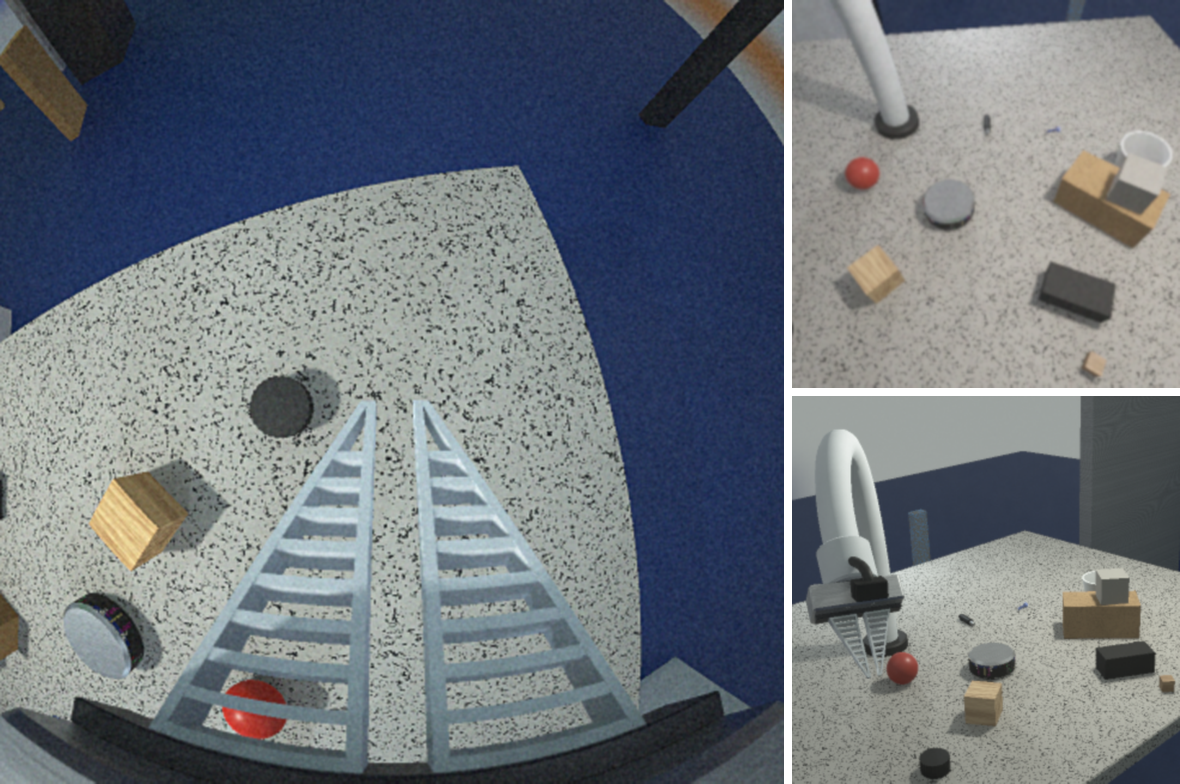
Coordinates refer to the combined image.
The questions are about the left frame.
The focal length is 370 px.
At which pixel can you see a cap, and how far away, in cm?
[281,407], 24.7 cm

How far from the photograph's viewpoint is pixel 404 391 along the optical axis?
10.85 inches

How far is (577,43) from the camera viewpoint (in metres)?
1.24

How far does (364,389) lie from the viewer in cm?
27.4

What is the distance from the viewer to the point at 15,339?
0.831 feet

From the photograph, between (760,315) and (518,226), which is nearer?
(518,226)

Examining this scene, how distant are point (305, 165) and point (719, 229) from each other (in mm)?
1885

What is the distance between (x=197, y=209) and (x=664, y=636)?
7.898ft

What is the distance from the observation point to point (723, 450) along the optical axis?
1085 millimetres

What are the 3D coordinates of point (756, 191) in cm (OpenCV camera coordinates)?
(229.5, -126.3, 126.7)

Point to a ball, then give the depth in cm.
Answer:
(249,720), 19.2 cm

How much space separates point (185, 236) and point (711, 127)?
115.65 inches

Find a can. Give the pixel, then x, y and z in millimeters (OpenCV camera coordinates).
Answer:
(103, 636), at (-254, 215, 206)

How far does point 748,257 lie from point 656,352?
3.490ft

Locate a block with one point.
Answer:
(135, 518)

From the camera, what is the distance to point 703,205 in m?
1.19

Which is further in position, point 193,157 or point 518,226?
point 193,157

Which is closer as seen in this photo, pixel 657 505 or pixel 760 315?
pixel 657 505

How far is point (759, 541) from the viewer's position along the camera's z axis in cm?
107.3

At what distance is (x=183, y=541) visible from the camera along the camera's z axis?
0.25 meters

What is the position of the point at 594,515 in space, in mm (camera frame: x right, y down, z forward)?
(177, 107, 278)
